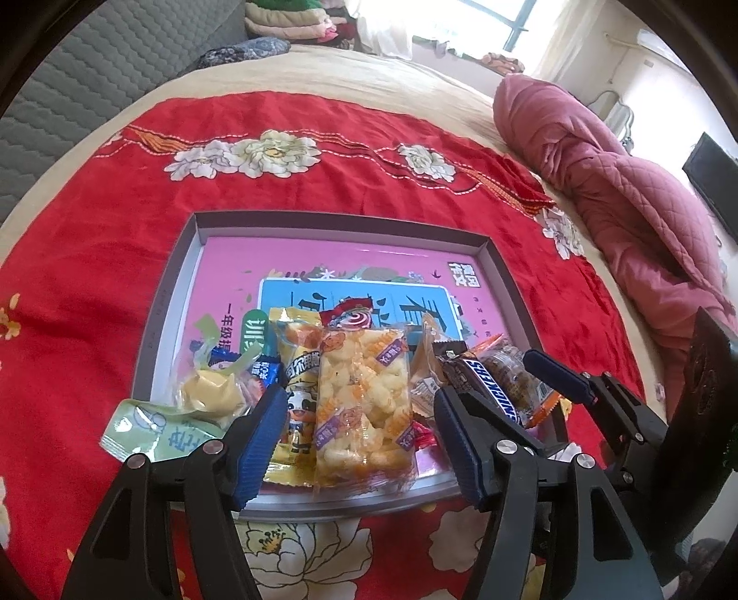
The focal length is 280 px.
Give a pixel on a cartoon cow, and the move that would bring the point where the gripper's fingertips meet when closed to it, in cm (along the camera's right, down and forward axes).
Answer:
(300, 415), offset (-3.3, 1.8, 1.3)

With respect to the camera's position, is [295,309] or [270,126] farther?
[270,126]

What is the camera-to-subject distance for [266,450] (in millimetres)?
89

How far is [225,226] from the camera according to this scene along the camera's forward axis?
8.80 inches

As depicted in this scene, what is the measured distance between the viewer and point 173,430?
4.28 inches

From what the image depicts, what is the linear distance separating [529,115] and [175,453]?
2.705 ft

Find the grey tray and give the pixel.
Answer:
(162, 323)

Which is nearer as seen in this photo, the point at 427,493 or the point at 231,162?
the point at 427,493

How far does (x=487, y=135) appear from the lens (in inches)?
24.58

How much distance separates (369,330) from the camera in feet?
0.51

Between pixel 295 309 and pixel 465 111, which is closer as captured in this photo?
pixel 295 309

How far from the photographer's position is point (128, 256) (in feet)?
0.60

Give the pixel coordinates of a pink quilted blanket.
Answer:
(623,185)

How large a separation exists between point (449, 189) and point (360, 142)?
0.14 metres

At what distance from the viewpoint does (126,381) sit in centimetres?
14.5

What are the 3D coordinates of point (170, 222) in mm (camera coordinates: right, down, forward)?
(-187, -91, 220)

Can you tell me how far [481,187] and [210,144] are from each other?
0.40 meters

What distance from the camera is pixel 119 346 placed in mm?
153

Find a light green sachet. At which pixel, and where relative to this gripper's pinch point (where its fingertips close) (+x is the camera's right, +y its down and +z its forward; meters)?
(152, 429), offset (-0.103, 0.021, -0.028)

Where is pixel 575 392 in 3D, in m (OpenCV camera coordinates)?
(0.138, 0.050, 0.144)

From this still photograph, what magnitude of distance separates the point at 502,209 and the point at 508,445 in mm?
377

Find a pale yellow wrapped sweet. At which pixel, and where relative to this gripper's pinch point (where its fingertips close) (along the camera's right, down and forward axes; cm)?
[208,393], offset (-7.2, 0.1, -1.5)
